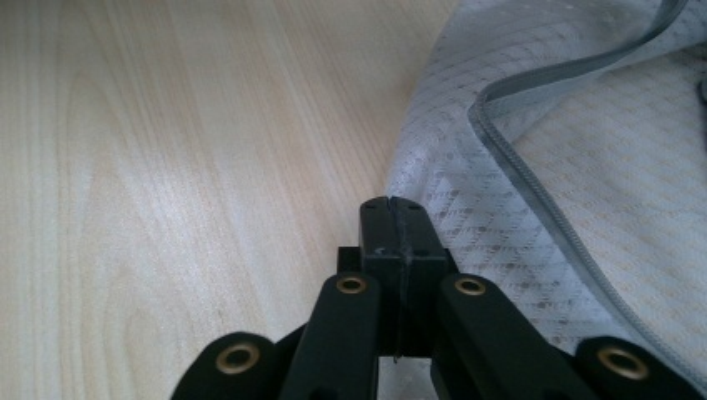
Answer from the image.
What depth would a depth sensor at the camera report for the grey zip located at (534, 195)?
9.3 centimeters
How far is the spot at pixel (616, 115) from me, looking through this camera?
13.1 centimeters
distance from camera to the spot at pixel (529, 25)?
12.8 centimeters
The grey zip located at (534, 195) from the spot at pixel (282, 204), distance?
7.4 centimeters
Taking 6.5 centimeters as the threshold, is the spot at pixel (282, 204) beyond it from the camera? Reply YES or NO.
YES
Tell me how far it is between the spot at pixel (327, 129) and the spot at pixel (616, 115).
10.5 centimeters
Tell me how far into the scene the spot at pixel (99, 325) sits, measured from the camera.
10.7 centimeters
